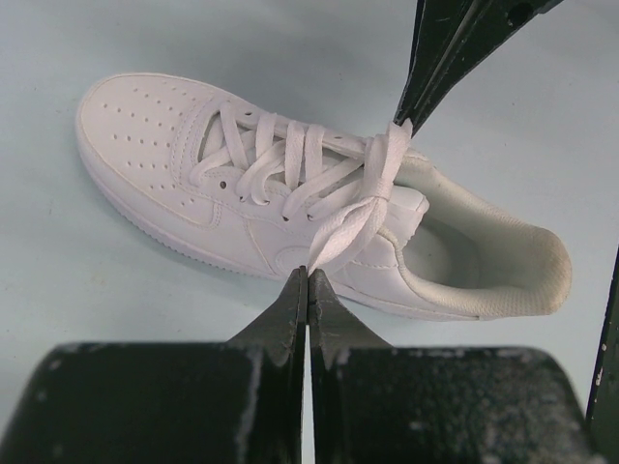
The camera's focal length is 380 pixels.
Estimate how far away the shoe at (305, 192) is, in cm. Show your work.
Real size ≈ 26.8 cm
Edges: (76, 131), (569, 263)
Size in pixels = √((569 - 76)² + (263 - 131)²) = 510 px
Depth = focal length · real size / size in pixels = 380 · 26.8 / 510 = 20.0 cm
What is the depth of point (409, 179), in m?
0.189
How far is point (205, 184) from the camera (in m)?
0.198
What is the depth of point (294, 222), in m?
0.185
